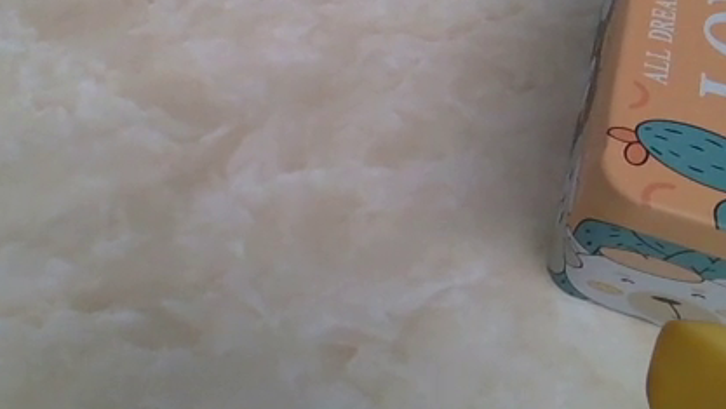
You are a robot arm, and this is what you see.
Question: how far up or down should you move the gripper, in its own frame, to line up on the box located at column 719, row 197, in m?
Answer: 0.03 down

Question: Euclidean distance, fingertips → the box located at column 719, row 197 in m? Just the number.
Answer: 0.15

